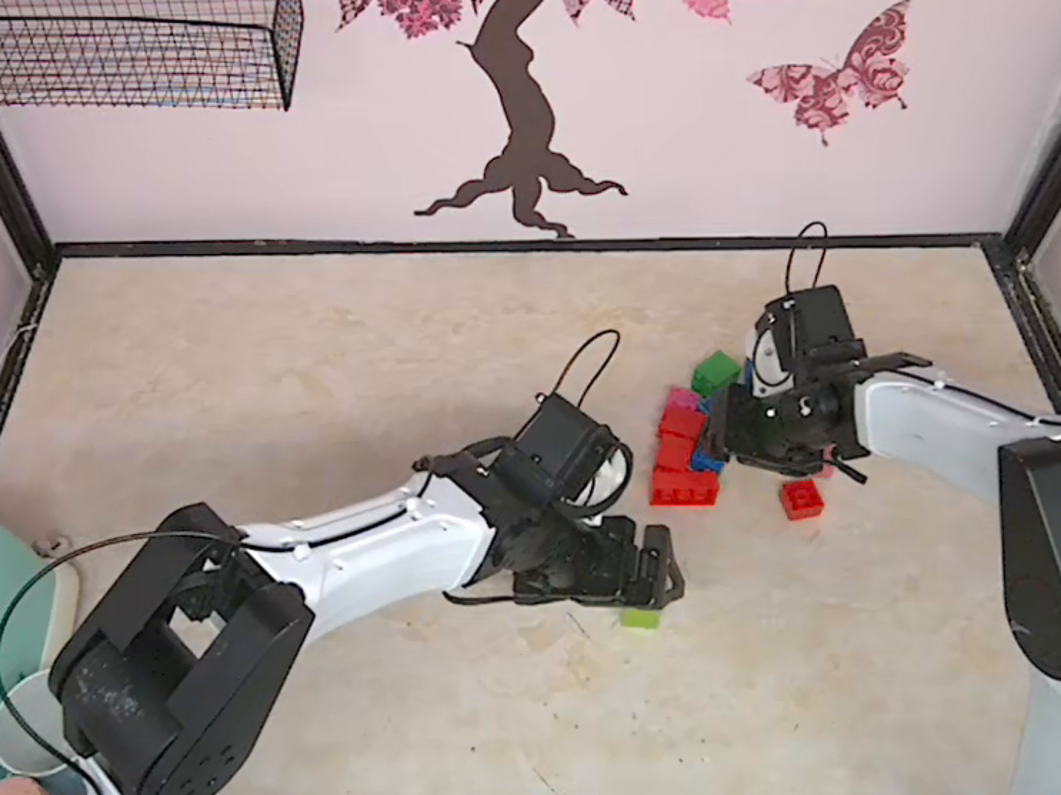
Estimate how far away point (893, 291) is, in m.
1.204
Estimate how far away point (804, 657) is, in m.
0.913
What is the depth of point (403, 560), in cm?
59.1
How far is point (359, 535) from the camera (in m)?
0.572
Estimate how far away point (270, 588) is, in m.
0.499
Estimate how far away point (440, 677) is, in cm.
91.4
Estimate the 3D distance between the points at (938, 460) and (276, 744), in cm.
57.5
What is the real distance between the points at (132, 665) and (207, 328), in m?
0.705
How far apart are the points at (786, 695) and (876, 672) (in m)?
0.086
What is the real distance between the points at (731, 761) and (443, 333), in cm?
52.9
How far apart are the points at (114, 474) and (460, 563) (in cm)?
53.7
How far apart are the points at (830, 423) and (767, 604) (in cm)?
25.4
